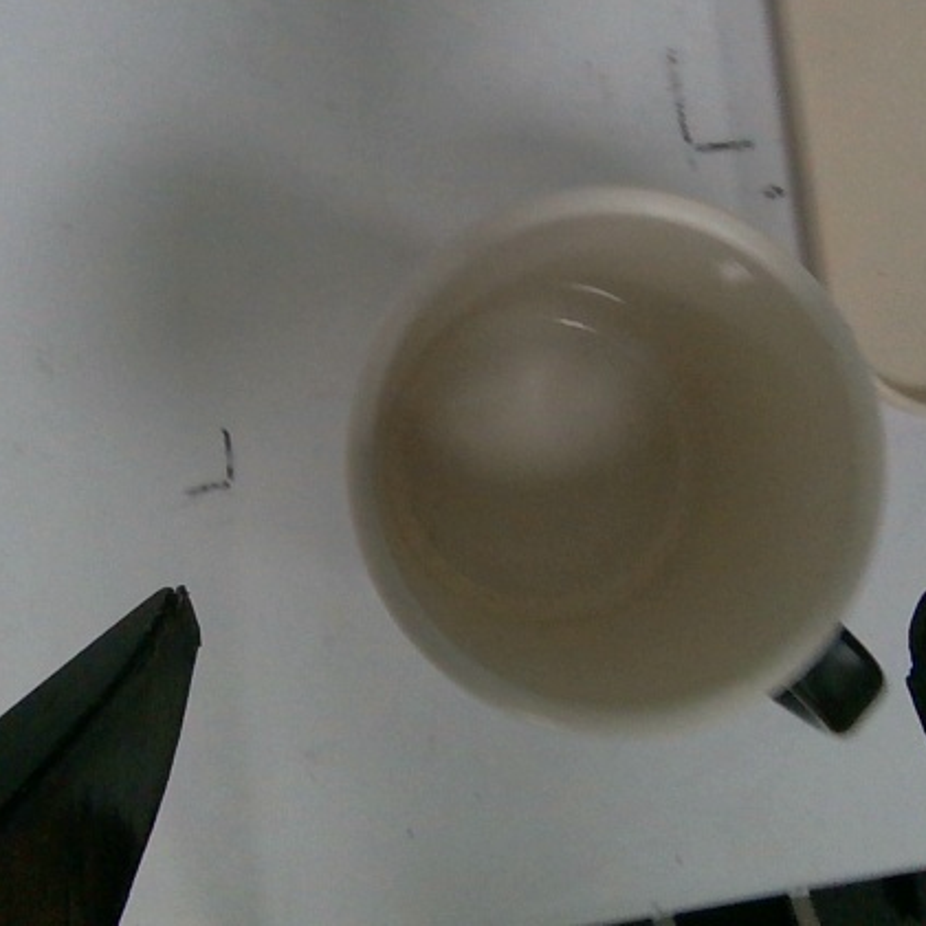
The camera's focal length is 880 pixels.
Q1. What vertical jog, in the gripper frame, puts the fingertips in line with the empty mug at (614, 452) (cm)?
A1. The up/down offset of the empty mug at (614, 452) from the tool axis, in the gripper's frame, is 5.8 cm down.

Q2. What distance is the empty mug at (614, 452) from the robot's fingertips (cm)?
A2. The empty mug at (614, 452) sits 13.9 cm from the gripper's fingertips.

